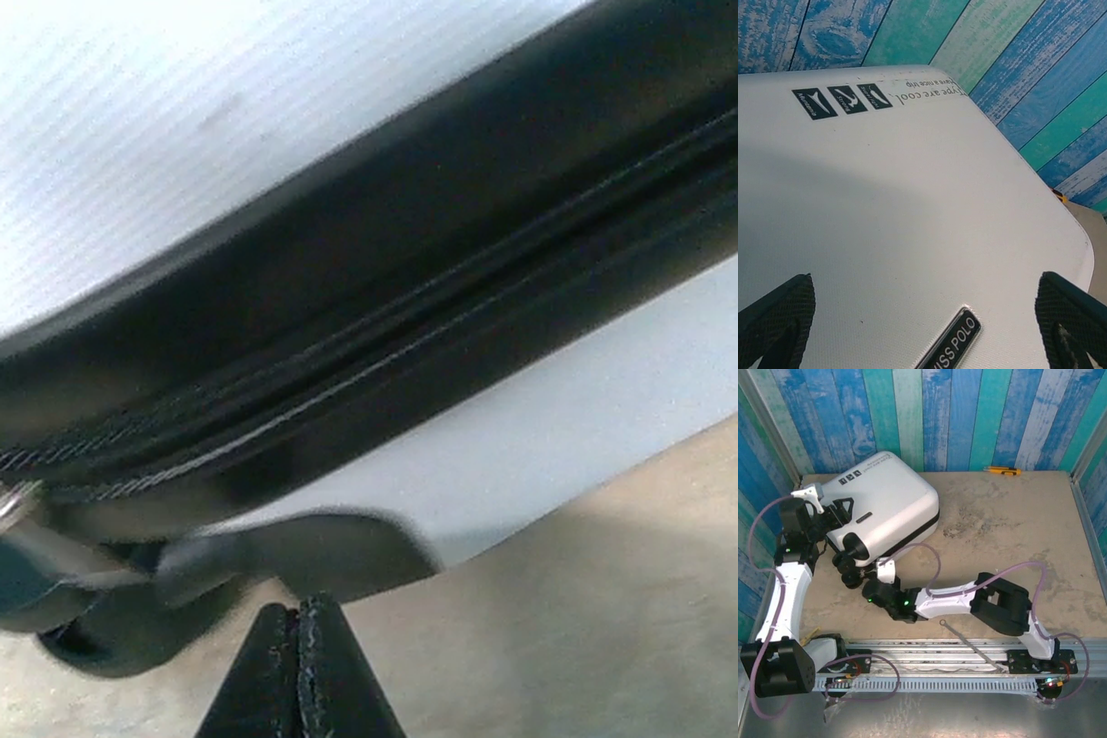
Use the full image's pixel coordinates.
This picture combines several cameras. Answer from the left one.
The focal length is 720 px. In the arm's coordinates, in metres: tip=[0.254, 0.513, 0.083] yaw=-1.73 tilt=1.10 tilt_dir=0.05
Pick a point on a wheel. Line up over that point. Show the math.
Wheel: at (55, 596)
Going straight down, the gripper lands at: (427, 717)
Gap right in the image ≈ -0.061 m
Gap up in the image ≈ 0.019 m
Image right, in the arm's axes = (cos(yaw), sin(yaw)) = (cos(-1.73), sin(-1.73)) = (-0.159, -0.987)
Image up, in the arm's axes = (-sin(yaw), cos(yaw)) = (0.987, -0.159)
Move = gap right × image right + gap up × image up = -0.061 × (-0.159, -0.987) + 0.019 × (0.987, -0.159) = (0.028, 0.057) m
New position = tip + move = (0.254, 0.513) + (0.028, 0.057) = (0.282, 0.570) m
Length of the move = √(0.028² + 0.057²) = 0.064 m
Lined up to begin with (within 0.02 m)? 0.064 ≥ 0.02, so no
